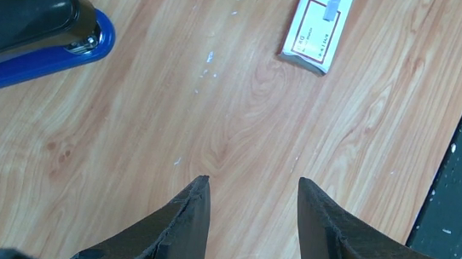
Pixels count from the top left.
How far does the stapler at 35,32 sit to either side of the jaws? Left 116 mm.
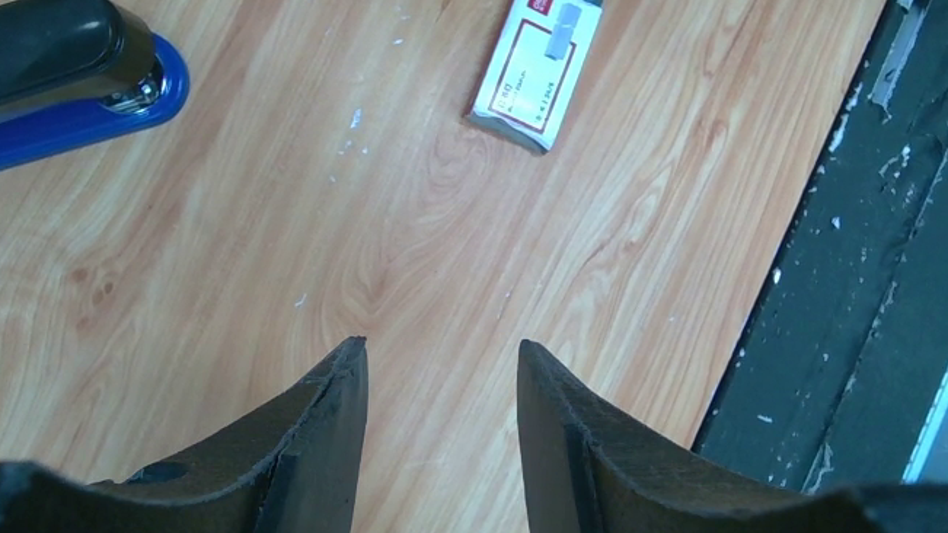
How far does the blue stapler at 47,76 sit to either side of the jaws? Left 119 mm.
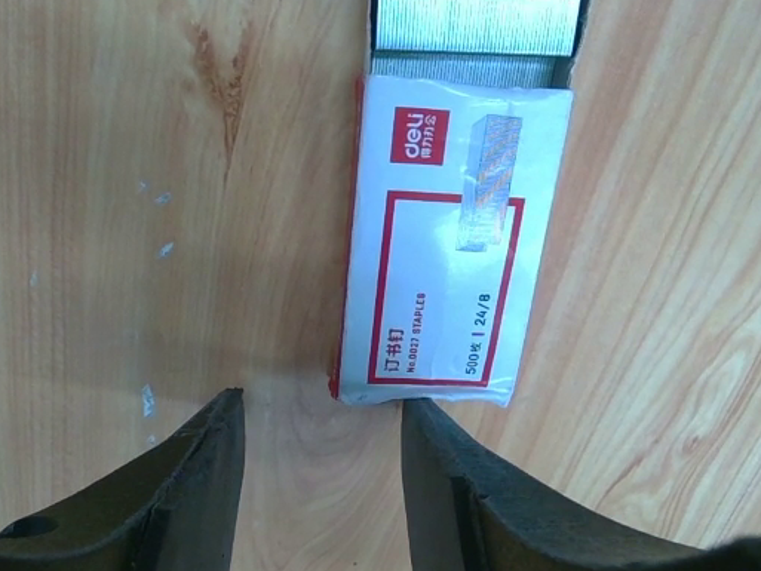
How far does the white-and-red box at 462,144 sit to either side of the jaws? Right 26 mm.
